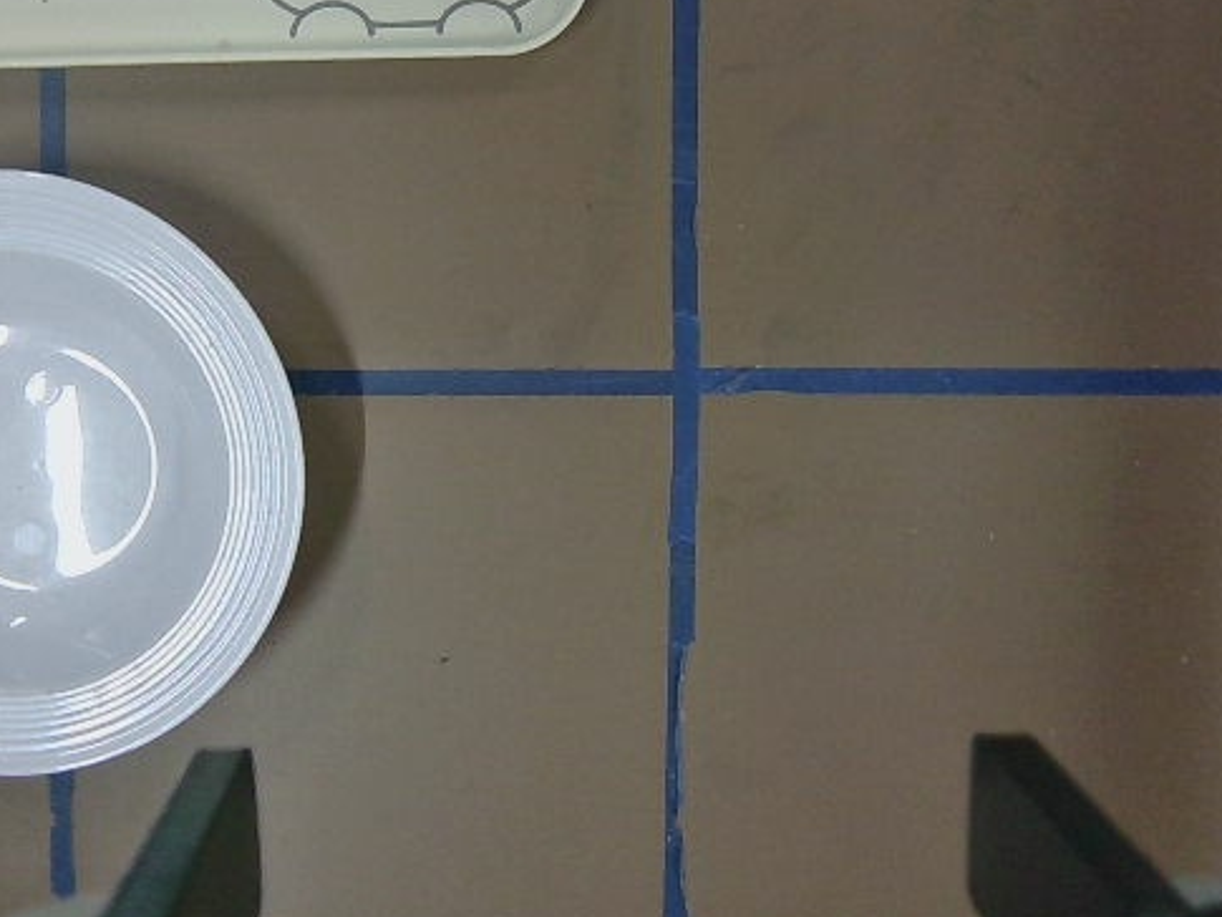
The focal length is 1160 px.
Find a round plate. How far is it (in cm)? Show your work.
Pixel: (6, 439)
Edges: (5, 172), (5, 772)
Size in the image = 772 - 172 = 600 px
Actual size ≈ 22.3 cm
Distance = focal length * actual size / size in the image = 1160 * 22.3 / 600 = 43.1 cm
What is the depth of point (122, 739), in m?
0.438
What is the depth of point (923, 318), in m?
0.445
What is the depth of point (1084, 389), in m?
0.446
